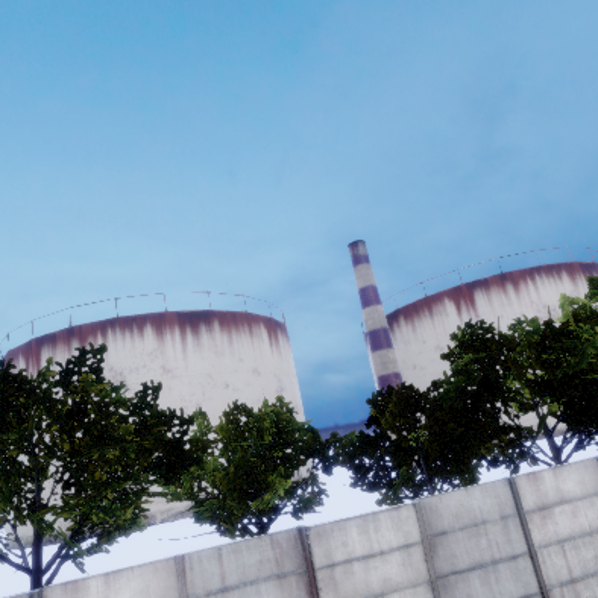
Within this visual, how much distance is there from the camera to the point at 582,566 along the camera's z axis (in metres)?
12.3

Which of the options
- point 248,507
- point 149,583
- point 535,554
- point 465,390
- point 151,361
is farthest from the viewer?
point 151,361

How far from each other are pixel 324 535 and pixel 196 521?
7967 millimetres

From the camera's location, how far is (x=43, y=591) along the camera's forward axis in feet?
32.1

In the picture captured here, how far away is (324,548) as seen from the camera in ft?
36.0

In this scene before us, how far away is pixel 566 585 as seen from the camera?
1201 cm

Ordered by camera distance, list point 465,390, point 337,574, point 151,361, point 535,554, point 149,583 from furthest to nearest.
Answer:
point 151,361 > point 465,390 > point 535,554 > point 337,574 > point 149,583

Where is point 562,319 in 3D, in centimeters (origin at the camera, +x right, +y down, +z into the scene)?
(1252, 117, 2323)

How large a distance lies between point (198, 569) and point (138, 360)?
65.8 m

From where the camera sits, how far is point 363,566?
11045 mm

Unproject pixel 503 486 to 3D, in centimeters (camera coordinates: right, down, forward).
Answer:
(540, 507, 1259)

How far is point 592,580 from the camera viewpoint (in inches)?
480

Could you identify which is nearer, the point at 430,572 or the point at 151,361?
the point at 430,572

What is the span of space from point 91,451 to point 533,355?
14204 mm

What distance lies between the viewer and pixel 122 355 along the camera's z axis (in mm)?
72200

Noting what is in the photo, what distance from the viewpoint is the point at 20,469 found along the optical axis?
40.3 ft

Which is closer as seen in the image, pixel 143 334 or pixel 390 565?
pixel 390 565

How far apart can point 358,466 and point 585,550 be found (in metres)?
6.84

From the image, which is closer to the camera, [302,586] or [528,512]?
[302,586]

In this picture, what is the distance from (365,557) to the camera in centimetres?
1111

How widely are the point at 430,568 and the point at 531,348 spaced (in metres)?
8.08

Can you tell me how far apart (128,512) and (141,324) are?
65.1 metres

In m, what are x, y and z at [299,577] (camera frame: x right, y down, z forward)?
(0.00, 6.56, 10.84)
